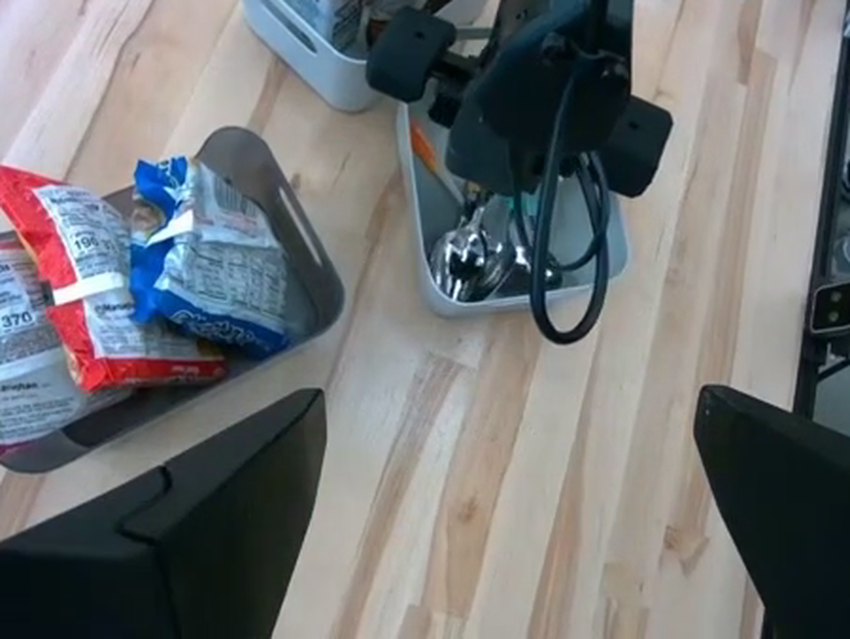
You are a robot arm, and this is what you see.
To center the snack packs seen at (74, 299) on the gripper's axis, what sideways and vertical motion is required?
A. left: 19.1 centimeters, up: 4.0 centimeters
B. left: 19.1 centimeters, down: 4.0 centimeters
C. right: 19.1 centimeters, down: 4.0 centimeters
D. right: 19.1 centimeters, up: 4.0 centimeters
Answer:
B
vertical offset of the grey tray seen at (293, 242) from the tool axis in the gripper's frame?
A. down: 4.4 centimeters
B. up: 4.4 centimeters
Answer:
A
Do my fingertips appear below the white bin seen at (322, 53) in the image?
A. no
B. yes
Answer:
B
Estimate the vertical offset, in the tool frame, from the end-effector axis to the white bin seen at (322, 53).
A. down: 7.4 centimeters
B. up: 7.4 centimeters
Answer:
B
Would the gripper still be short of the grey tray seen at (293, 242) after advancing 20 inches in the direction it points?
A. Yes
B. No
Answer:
B
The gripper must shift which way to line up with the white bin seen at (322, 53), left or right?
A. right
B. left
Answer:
B
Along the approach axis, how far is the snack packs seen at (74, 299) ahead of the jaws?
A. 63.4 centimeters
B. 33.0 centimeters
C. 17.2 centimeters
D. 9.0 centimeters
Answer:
C
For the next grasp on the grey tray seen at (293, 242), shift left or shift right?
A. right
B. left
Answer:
B
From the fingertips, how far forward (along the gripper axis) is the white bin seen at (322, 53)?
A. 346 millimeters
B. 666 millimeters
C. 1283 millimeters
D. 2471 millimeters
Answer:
A
